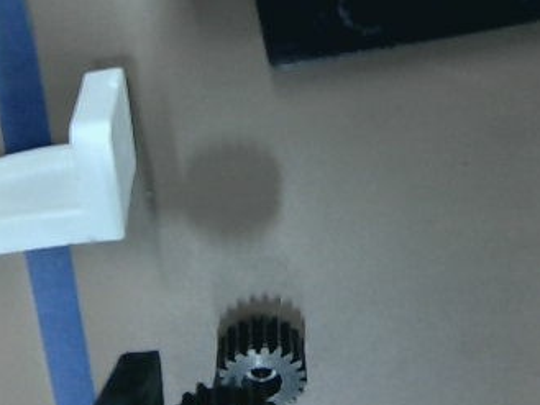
Operator: Right or left: which way to slide the gripper toward the bearing gear at pixel [258, 350]?
Robot: left
Operator: Question for the scene: gripper goes 3 cm ahead in its facing direction — is the bearing gear at pixel [258, 350] still beyond it?
Robot: No.
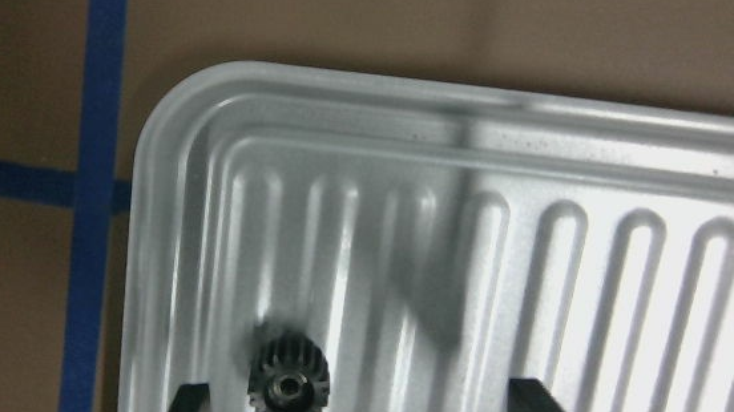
Operator: Right or left: which way to slide the gripper toward the ribbed metal tray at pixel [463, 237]?
Robot: right
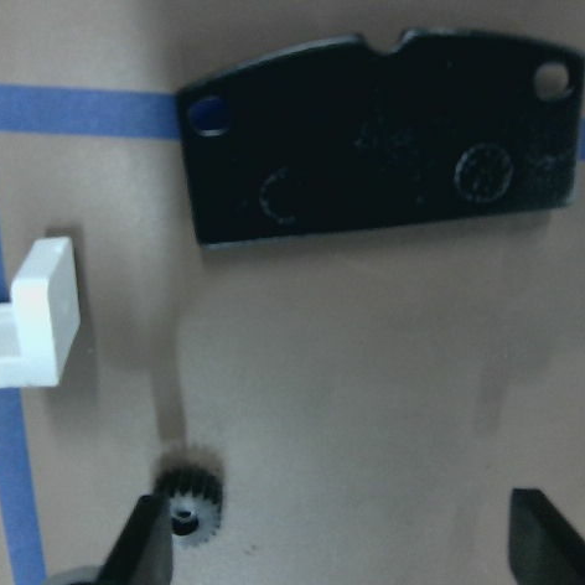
Operator: Right or left: which way to slide the gripper toward the small black gear?
Robot: left
